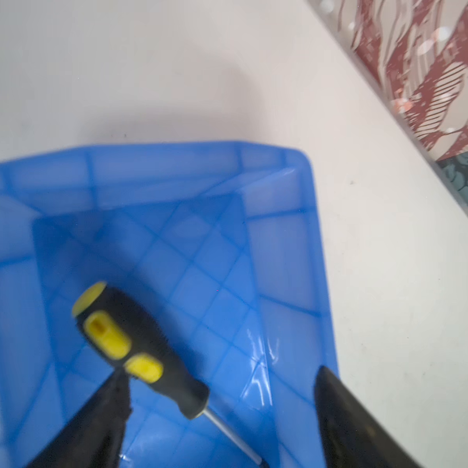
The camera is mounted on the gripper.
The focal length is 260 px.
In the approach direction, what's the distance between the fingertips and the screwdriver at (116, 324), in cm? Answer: Close to 2.6 centimeters.
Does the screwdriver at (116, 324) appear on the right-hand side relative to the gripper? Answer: No.
